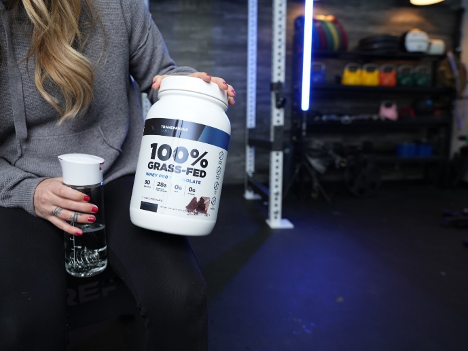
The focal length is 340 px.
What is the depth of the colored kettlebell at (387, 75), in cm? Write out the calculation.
Edges: (387, 63), (387, 86)
Real span: about 24.0 cm
Apparent span = 86 - 63 = 23 px
Distance = focal length * real span / apparent span = 340 * 24.0 / 23 = 354.8 cm
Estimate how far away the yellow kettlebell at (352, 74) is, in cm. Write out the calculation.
Edges: (351, 63), (351, 85)
Real span: about 23.1 cm
Apparent span = 85 - 63 = 22 px
Distance = focal length * real span / apparent span = 340 * 23.1 / 22 = 357.0 cm
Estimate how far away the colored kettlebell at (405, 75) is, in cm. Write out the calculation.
Edges: (405, 64), (405, 86)
Real span: about 23.3 cm
Apparent span = 86 - 64 = 22 px
Distance = focal length * real span / apparent span = 340 * 23.3 / 22 = 360.1 cm
